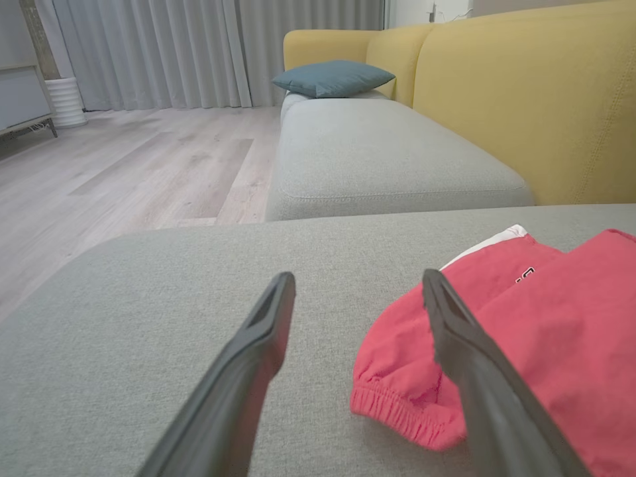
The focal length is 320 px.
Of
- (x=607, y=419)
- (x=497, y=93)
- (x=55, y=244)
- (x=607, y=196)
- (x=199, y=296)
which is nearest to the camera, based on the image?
(x=607, y=419)

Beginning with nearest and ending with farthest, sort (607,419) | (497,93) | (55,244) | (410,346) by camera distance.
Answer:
(607,419) < (410,346) < (497,93) < (55,244)

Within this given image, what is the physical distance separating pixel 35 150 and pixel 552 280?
9.676ft

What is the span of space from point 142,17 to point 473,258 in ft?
13.037

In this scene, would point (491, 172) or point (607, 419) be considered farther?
point (491, 172)

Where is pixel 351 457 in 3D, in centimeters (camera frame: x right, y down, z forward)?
(1.9, 12.7, 18.0)

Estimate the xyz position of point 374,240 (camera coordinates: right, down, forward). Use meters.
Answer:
(0.068, 0.002, 0.384)

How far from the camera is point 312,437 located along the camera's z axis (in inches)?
7.53

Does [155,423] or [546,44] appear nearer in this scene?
[155,423]

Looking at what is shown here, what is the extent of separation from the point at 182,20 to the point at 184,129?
132.0 cm

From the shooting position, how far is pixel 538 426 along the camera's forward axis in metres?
0.051

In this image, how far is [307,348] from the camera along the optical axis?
24.7cm

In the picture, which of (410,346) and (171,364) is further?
(171,364)

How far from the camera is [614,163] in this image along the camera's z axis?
53.8cm

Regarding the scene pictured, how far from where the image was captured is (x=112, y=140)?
7.992ft

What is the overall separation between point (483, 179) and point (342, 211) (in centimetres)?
30.3

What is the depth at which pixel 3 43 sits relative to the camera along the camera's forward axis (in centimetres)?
247.3

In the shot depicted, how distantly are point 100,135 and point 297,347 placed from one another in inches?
115.91

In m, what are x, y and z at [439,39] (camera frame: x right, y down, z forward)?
(0.469, -0.773, 1.220)

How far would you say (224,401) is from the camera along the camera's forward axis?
0.065 metres

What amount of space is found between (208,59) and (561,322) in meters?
3.866

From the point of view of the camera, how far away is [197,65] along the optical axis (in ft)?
11.117

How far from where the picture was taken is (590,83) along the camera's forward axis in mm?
531
